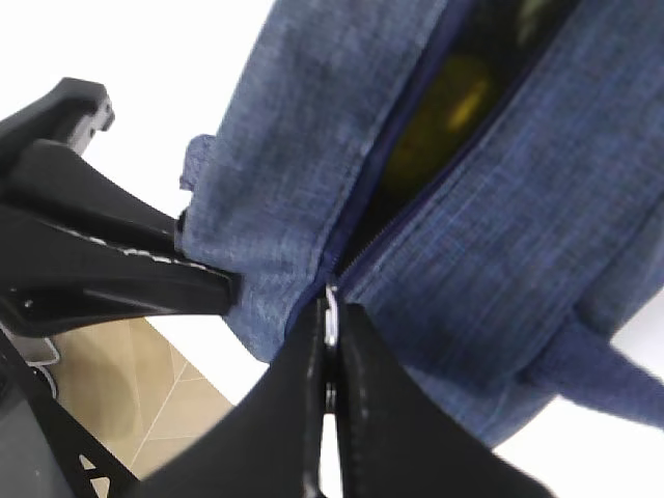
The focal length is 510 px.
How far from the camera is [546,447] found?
0.310 meters

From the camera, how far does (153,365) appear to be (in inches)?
60.63

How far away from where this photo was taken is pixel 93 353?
164.4 cm

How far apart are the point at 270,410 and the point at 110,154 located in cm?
45.1

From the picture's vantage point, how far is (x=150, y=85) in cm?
45.3

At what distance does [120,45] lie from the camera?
0.478m

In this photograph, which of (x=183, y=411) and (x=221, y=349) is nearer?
(x=221, y=349)

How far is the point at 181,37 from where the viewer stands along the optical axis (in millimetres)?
444

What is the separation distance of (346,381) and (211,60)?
38.9 cm

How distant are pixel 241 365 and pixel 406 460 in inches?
12.68

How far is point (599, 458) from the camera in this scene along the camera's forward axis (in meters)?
0.297

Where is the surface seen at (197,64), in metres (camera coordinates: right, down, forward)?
(-0.115, -0.139, 0.431)

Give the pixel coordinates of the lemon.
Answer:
[446,104]

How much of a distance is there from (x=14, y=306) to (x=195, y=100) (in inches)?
10.67

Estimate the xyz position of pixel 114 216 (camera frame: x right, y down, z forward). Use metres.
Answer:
(-0.082, -0.005, 0.191)

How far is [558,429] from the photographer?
0.307 meters

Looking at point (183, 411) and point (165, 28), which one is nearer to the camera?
point (165, 28)

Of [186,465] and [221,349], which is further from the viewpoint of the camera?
[221,349]
